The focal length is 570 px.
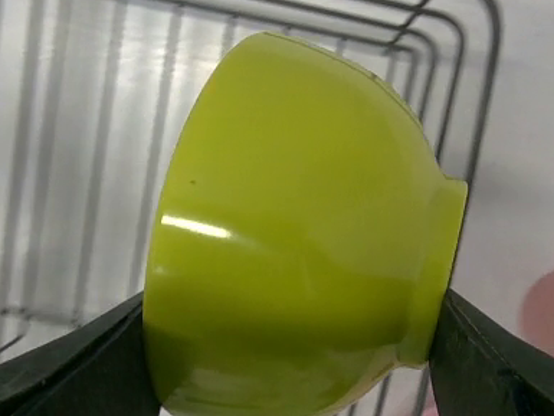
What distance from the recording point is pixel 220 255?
11.1 centimetres

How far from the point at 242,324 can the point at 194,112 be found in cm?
4.5

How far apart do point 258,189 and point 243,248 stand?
0.012 meters

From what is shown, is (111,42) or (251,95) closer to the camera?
(251,95)

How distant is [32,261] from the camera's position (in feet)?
1.183

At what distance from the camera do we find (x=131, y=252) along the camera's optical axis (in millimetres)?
353

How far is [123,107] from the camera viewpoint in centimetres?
34.3

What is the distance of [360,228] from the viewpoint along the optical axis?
0.116m

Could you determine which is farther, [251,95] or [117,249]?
[117,249]

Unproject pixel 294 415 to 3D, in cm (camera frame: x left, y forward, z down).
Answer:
(-0.4, 12.9, 4.8)

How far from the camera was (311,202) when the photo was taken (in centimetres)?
11.4

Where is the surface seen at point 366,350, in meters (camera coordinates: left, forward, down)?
(-0.019, 0.120, 0.031)

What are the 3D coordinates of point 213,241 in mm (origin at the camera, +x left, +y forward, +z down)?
(12, 111, 7)

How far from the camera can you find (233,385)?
121mm

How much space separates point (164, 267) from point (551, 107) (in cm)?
28.6

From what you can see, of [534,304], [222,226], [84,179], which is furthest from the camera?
[84,179]

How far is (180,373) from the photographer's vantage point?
4.78 inches

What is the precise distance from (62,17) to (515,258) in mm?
304

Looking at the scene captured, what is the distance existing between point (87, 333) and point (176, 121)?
0.244 metres

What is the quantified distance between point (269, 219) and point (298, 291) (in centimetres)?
1.5

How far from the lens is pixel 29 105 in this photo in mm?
349

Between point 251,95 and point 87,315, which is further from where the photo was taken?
point 87,315

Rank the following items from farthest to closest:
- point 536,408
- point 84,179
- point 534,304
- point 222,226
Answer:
point 84,179 → point 534,304 → point 222,226 → point 536,408
